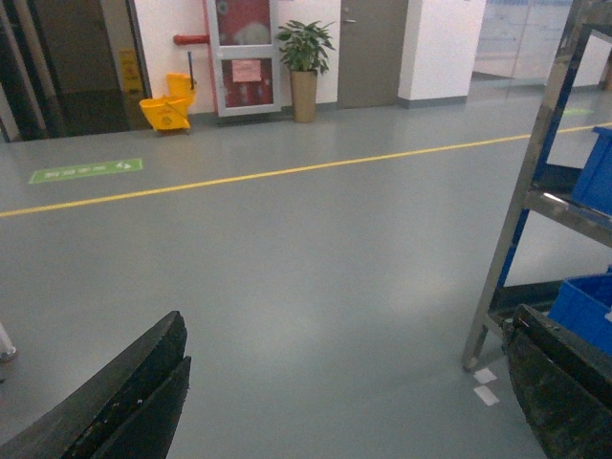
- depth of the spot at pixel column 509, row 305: 126.5 cm
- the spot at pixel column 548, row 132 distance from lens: 90.7 cm
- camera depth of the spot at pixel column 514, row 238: 105.4 cm
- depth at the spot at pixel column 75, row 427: 6.6 cm
